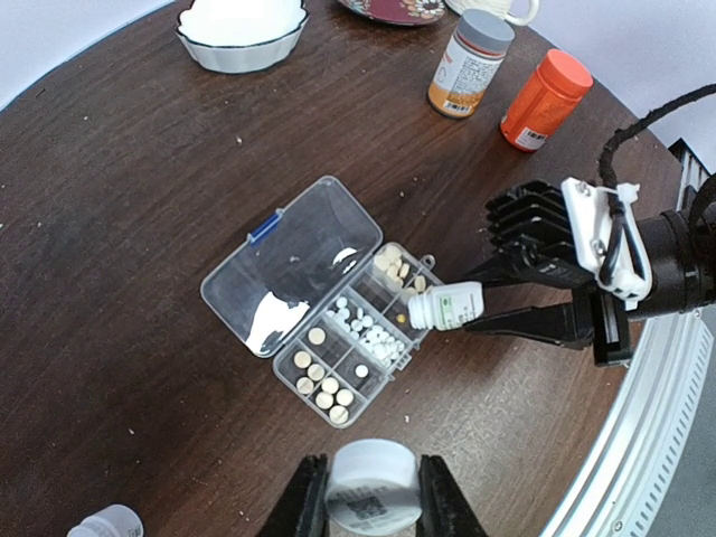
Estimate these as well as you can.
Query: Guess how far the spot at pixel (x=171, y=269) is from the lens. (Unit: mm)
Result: 256 millimetres
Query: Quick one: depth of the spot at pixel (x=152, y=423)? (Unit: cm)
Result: 21.6 centimetres
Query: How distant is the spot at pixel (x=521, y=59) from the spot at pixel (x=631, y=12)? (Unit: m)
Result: 0.226 metres
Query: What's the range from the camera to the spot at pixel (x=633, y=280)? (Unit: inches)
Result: 4.7 inches
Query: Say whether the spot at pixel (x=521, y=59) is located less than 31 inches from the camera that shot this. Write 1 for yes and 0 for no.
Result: 1
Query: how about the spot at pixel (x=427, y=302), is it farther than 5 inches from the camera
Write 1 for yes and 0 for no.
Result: 1
